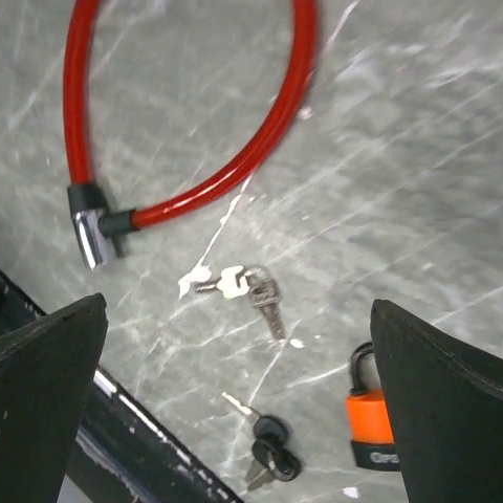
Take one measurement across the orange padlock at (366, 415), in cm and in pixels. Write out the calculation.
Physical size ~ 6.7 cm
Edge pixels: (352, 353), (379, 470)
Size in pixels = sqrt((379 - 352)**2 + (470 - 353)**2) = 120 px
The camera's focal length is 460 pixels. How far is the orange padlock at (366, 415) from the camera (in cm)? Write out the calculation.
Depth = focal length * physical size / size in pixels = 460 * 6.7 / 120 = 25.7 cm
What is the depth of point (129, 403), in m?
0.366
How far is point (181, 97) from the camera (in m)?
0.292
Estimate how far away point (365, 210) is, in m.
0.259
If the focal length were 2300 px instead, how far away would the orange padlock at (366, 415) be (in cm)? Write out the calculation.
Depth = focal length * physical size / size in pixels = 2300 * 6.7 / 120 = 128.4 cm
